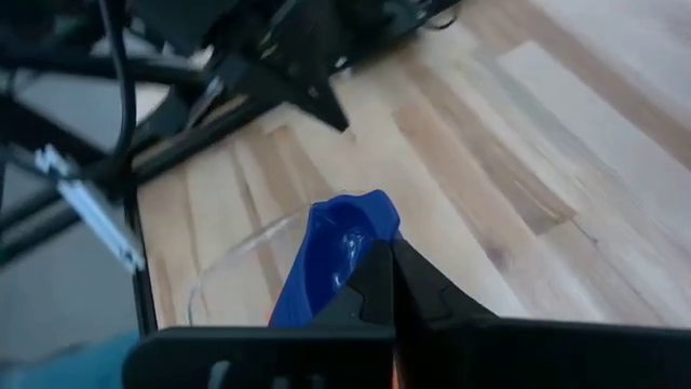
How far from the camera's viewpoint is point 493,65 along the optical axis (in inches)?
14.95

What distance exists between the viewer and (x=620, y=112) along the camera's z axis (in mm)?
320

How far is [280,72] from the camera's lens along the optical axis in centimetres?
22.6

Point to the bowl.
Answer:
(367, 240)

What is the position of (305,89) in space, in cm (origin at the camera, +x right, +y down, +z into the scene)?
(-3.1, -7.2, 23.5)

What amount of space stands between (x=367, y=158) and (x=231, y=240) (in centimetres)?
17.2

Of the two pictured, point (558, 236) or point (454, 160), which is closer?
point (558, 236)

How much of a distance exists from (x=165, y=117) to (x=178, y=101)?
0.014 meters

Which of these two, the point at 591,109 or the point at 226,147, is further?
the point at 226,147

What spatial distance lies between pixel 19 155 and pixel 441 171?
1.352ft

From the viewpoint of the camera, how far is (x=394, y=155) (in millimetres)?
368

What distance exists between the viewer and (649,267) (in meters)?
0.265

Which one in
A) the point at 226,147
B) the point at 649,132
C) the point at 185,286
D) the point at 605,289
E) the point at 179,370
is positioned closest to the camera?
the point at 179,370

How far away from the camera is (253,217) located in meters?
0.385

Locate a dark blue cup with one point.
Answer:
(337, 247)

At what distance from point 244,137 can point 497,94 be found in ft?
0.972

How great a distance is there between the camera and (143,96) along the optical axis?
50.1cm

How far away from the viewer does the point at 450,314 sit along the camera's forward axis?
0.062 m

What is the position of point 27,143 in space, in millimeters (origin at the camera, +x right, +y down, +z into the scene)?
(-312, -52, 335)
